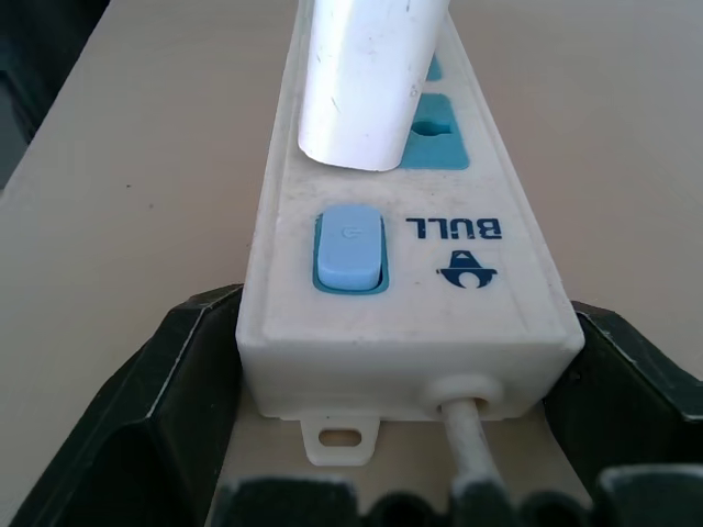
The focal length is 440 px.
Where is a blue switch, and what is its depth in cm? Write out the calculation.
Location: (349, 242)
Edges: (316, 248), (382, 248)
Size in pixels = 382 - 316 = 66 px
True size ≈ 1.1 cm
Depth = focal length × true size / size in pixels = 440 × 1.1 / 66 = 7.3 cm
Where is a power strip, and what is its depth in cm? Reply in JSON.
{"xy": [467, 315], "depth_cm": 7.2}
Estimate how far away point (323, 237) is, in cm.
7.7
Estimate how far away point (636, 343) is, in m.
0.068
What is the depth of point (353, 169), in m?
0.093
